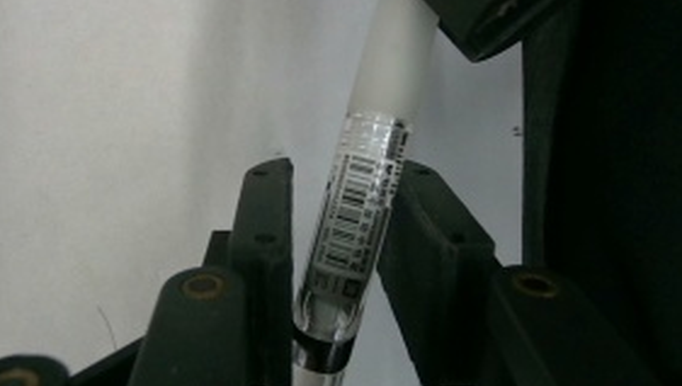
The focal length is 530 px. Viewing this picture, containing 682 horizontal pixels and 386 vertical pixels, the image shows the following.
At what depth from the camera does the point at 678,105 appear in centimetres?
21.0

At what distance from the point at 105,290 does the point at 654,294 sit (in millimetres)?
190

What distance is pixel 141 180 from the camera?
13.4 centimetres

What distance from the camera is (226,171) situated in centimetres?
13.9

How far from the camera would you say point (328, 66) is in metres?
0.146

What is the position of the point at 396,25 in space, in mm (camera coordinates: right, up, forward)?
(9, 28, 87)

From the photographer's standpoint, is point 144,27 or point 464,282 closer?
point 464,282

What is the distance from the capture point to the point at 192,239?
137 millimetres

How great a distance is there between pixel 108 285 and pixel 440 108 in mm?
103

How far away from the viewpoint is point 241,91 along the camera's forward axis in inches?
5.51

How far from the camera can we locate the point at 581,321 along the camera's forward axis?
0.063 meters

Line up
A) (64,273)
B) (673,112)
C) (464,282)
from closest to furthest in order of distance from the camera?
(464,282) < (64,273) < (673,112)

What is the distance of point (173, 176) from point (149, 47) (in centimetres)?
3.5

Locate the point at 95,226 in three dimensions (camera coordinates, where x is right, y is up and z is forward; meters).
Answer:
(-0.063, -0.009, 0.131)

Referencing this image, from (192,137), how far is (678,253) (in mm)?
180

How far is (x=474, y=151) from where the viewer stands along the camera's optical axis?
0.511ft

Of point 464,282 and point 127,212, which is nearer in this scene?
point 464,282
